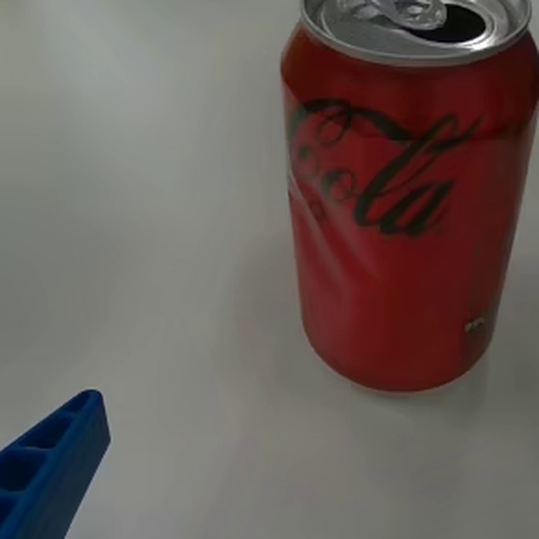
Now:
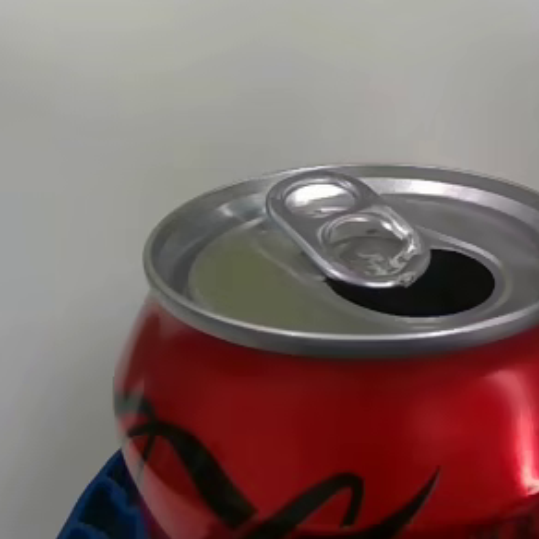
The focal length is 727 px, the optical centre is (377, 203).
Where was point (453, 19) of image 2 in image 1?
[219, 64]
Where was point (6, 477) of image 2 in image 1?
out of view
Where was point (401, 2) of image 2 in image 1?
[165, 62]
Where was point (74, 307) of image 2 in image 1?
out of view
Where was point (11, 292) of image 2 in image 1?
out of view
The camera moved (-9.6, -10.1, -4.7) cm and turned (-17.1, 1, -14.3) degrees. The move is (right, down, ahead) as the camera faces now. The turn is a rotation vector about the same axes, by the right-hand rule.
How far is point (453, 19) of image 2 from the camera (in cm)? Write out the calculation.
In image 1: (219, 64)
Lens distortion: small
Corrected for the turn = (219, 64) rotated by (17.1, -1, 14.3) degrees = (259, -224)
Shift in y = -224 - 19 = -243 px
Pixels from centre = -224 - 203 = -427 px
Depth = (focal length * move down - pixels from centre * move ahead) / shift = (727 * (-10.1) - (-427) * (-4.7)) / (-243) = (-7342.7 - 2006.9) / (-243) = -9349.6 / (-243) = 38.5 cm
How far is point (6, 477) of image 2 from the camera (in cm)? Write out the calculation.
In image 1: out of view, so can't triangulate
Depth by eye: about 24.2 cm
